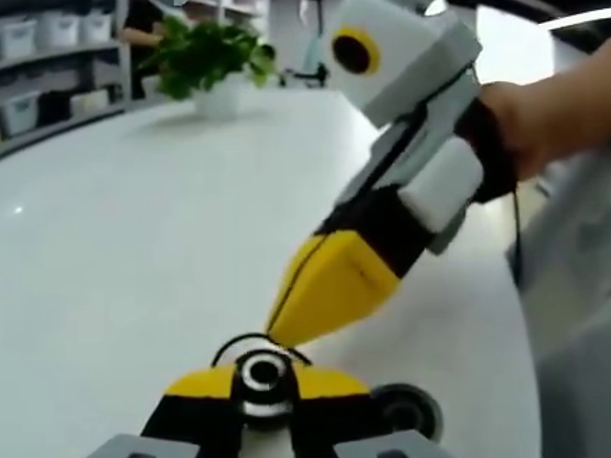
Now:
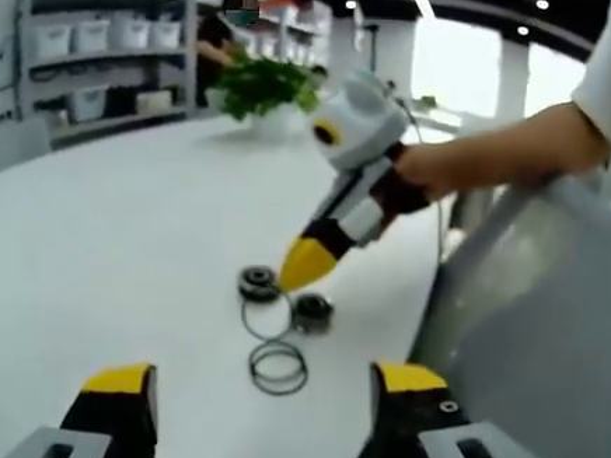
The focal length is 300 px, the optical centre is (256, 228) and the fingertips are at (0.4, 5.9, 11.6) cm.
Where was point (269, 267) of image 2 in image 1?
[272, 344]
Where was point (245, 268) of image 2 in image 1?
[237, 356]
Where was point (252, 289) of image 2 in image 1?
[257, 412]
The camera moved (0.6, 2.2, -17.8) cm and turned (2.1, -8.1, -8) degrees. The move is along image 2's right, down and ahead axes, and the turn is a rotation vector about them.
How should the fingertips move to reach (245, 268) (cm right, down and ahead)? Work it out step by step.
Same point in image 1: (237, 356)
Lens distortion: small
Without the rotation = (237, 356) rotated by (-2.1, 8.1, 8) degrees = (261, 368)
Shift in y = 368 − 268 = 100 px
Pixels from centre = 368 − 228 = 140 px
Depth = (focal length × move down − pixels from centre × move ahead) / shift = (300 × 2.2 − 140 × (-17.8)) / 100 = (660 − (-2492)) / 100 = 3152 / 100 = 31.5 cm
Right of the camera = (x − centre x) × depth / focal length = (245 − 256) × 31.5 / 300 = -1.2 cm
Down from the camera = (y − centre y) × depth / focal length = (268 − 228) × 31.5 / 300 = 4.2 cm
Offset = (right, down, depth) − fingertips = (-1.2, 4.2, 31.5) − (0.4, 5.9, 11.6) = (-1.6, -1.7, 19.9) cm
Between the fingers? no
